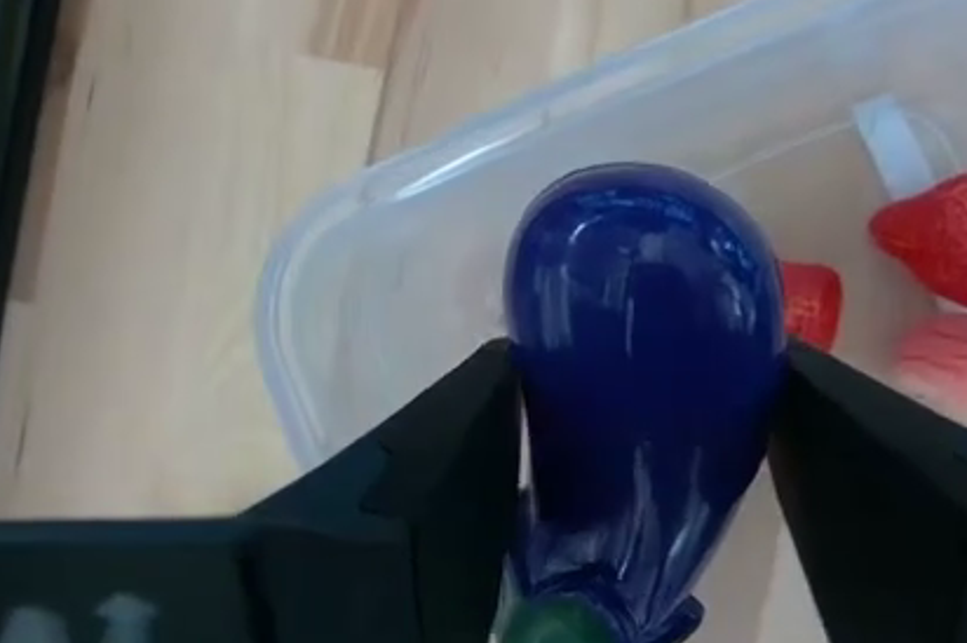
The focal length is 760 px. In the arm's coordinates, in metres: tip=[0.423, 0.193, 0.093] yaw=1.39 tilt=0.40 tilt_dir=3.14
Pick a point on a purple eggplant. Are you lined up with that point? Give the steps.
Purple eggplant: pixel (644, 336)
Where the gripper would land: (636, 370)
Gap right in the picture ≈ 0.001 m
Gap up in the picture ≈ 0.006 m
Picture right, in the arm's axes = (cos(yaw), sin(yaw)) = (cos(1.39), sin(1.39)) = (0.180, 0.984)
Picture up, in the arm's axes = (-sin(yaw), cos(yaw)) = (-0.984, 0.180)
Move = gap right × picture right + gap up × picture up = 0.001 × (0.180, 0.984) + 0.006 × (-0.984, 0.180) = (-0.006, 0.002) m
Goal = tip + move = (0.423, 0.193) + (-0.006, 0.002) = (0.417, 0.195) m
Length of the move = √((-0.006)² + 0.002²) = 0.006 m
Lined up (within 0.02 m)? 0.006 < 0.02, so yes
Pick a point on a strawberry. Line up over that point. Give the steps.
Strawberry: pixel (963, 240)
Where the gripper would land: (636, 370)
Gap right in the picture ≈ 0.075 m
Gap up in the picture ≈ 0.021 m
Picture right, in the arm's axes = (cos(yaw), sin(yaw)) = (cos(1.39), sin(1.39)) = (0.180, 0.984)
Picture up, in the arm's axes = (-sin(yaw), cos(yaw)) = (-0.984, 0.180)
Move = gap right × picture right + gap up × picture up = 0.075 × (0.180, 0.984) + 0.021 × (-0.984, 0.180) = (-0.007, 0.078) m
Goal = tip + move = (0.423, 0.193) + (-0.007, 0.078) = (0.416, 0.271) m
Length of the move = √((-0.007)² + 0.078²) = 0.078 m
Lined up before moving (within 0.02 m)? 0.078 ≥ 0.02, so no
